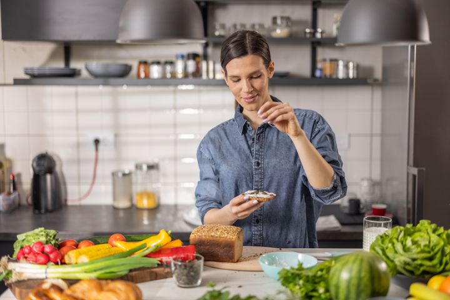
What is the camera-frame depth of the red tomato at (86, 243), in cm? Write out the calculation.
Edges: (77, 247), (94, 243)
Physical size across the view ≈ 5.8 cm
Size in the image = √((94 - 77)² + (247 - 243)²) = 17 px
Focal length ≈ 540 px
Distance from the camera = focal length · physical size / size in the image = 540 · 5.8 / 17 = 184.2 cm
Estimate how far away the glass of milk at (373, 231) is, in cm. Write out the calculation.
Edges: (368, 215), (368, 250)
Physical size across the view ≈ 12.4 cm
Size in the image = 250 - 215 = 35 px
Distance from the camera = focal length · physical size / size in the image = 540 · 12.4 / 35 = 191.3 cm
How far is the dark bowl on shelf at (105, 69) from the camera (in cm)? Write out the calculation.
Edges: (85, 69), (131, 69)
Physical size across the view ≈ 29.9 cm
Size in the image = 131 - 85 = 46 px
Distance from the camera = focal length · physical size / size in the image = 540 · 29.9 / 46 = 351.0 cm
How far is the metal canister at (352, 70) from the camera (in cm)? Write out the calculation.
Edges: (352, 61), (352, 78)
Physical size across the view ≈ 11.7 cm
Size in the image = 78 - 61 = 17 px
Distance from the camera = focal length · physical size / size in the image = 540 · 11.7 / 17 = 371.6 cm
